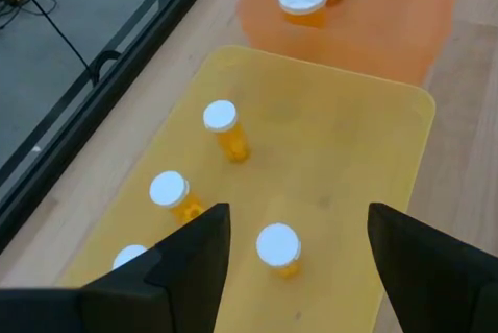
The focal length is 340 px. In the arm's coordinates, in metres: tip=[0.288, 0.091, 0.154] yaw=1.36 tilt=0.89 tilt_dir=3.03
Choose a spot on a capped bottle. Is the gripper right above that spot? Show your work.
Capped bottle: at (278, 251)
Spot straight below the gripper: (313, 299)
Error right in the picture: about -0.018 m
Error up in the picture: about 0.019 m
Picture right, in the arm's axes = (cos(yaw), sin(yaw)) = (cos(1.36), sin(1.36)) = (0.209, 0.978)
Picture up, in the arm's axes = (-sin(yaw), cos(yaw)) = (-0.978, 0.209)
Move = error right * picture right + error up * picture up = -0.018 * (0.209, 0.978) + 0.019 * (-0.978, 0.209) = (-0.022, -0.014) m
Target = tip + move = (0.288, 0.091) + (-0.022, -0.014) = (0.266, 0.077) m
Distance to move = sqrt((-0.022)^2 + (-0.014)^2) = 0.026 m
Lined up (within 0.02 m)? 0.026 >= 0.02, so no
